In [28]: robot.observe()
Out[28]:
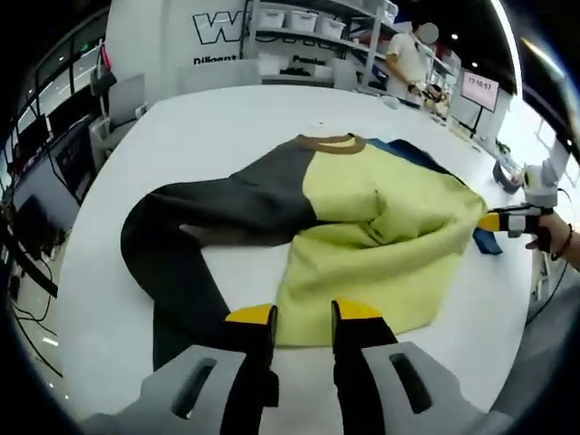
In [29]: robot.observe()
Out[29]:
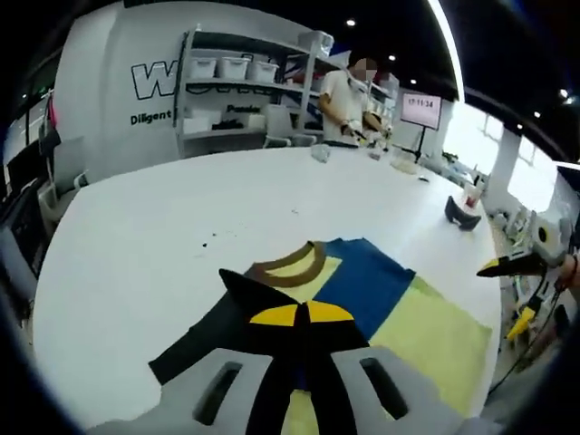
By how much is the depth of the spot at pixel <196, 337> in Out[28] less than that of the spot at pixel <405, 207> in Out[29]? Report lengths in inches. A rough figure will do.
20 in
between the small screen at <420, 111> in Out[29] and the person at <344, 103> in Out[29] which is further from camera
the small screen
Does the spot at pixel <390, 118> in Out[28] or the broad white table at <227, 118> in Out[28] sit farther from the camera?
the spot at pixel <390, 118> in Out[28]
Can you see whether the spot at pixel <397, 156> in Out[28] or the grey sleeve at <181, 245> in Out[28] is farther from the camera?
the spot at pixel <397, 156> in Out[28]
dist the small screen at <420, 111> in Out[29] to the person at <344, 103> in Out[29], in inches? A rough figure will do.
40 in
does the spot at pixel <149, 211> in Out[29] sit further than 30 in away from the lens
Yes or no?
no
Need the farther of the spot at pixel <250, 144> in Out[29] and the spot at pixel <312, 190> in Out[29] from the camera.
the spot at pixel <250, 144> in Out[29]
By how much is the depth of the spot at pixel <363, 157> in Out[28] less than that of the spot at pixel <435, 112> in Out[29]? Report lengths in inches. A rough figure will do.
40 in
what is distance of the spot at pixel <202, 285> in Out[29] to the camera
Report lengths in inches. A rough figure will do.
10 in
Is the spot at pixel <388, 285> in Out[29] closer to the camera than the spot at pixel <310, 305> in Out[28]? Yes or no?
no
